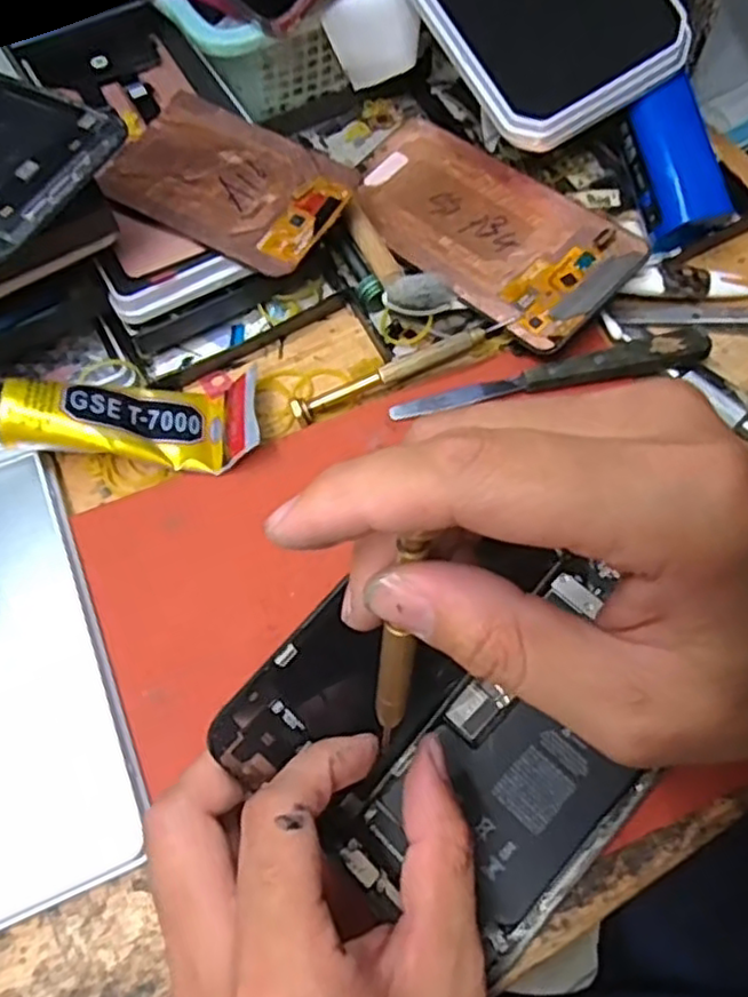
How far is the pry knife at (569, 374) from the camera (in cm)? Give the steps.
Edges: (388, 415), (710, 342)
True span parallel to the image plane ≈ 14.7 cm
Span in the image = √((710 − 388)² + (415 − 342)²) = 330 px
Focal length ≈ 750 px
Distance from the camera = focal length × true span ÷ span in the image = 750 × 14.7 ÷ 330 = 33.4 cm
